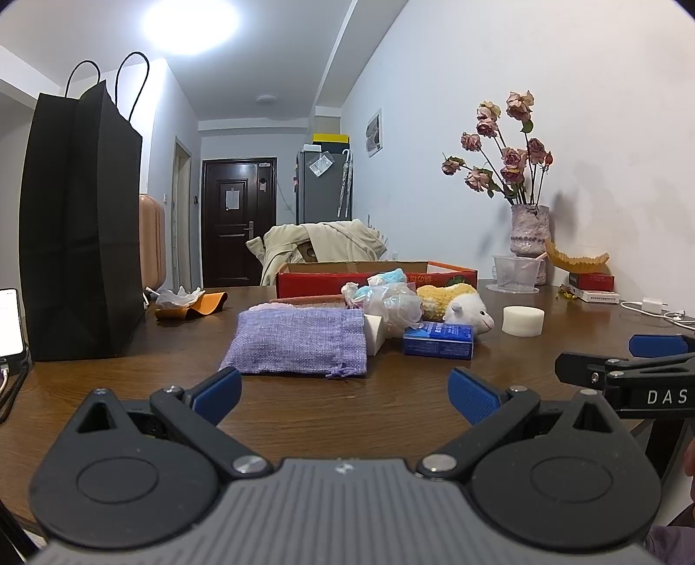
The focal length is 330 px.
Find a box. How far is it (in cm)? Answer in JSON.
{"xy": [430, 340], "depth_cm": 32.5}
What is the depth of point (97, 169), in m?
0.26
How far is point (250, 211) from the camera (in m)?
4.71
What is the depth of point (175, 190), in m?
3.55
